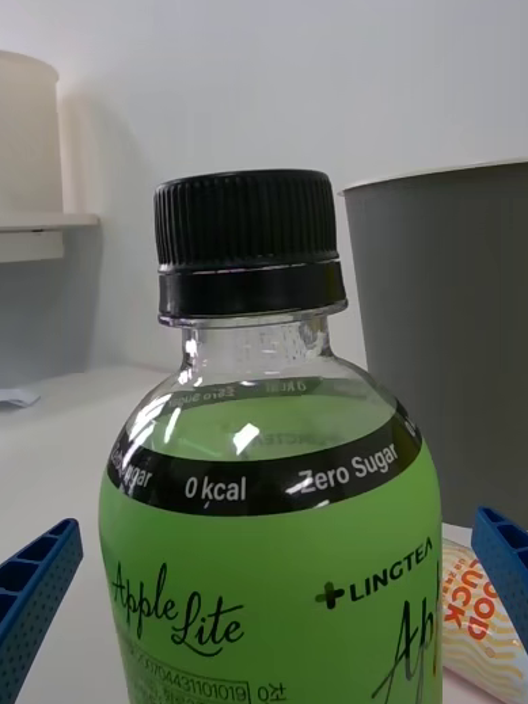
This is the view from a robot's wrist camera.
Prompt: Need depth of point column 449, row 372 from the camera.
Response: I'd say 32.8 cm.

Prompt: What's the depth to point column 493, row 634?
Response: About 20.2 cm from the camera.

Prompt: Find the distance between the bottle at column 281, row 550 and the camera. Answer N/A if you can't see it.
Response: The depth is 7.1 cm.

